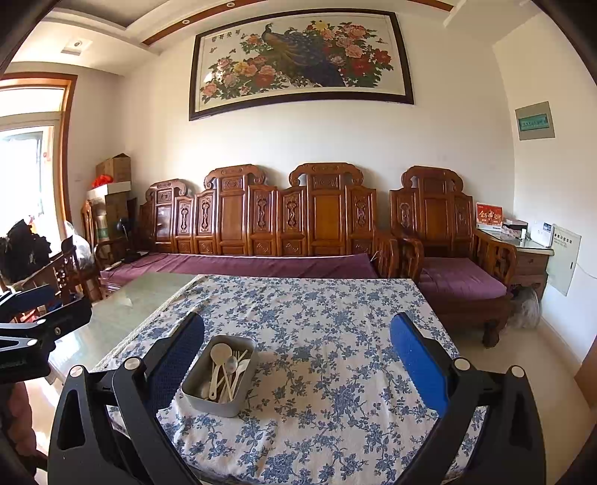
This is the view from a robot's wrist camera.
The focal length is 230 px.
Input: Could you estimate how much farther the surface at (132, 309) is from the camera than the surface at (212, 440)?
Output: 0.43 m
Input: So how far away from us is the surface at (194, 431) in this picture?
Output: 0.31 m
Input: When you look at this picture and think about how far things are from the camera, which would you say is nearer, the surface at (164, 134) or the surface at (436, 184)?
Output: The surface at (436, 184)
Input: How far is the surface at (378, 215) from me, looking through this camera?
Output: 1.58 m
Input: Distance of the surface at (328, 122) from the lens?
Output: 1.48 m
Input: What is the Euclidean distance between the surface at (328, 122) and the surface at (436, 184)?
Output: 0.92 m
